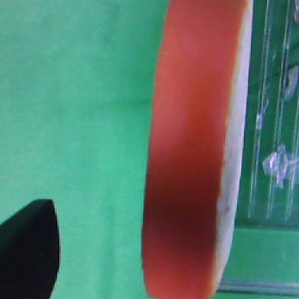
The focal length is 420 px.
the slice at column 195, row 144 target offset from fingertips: Right by 0 centimetres, then up by 3 centimetres, then back by 1 centimetre
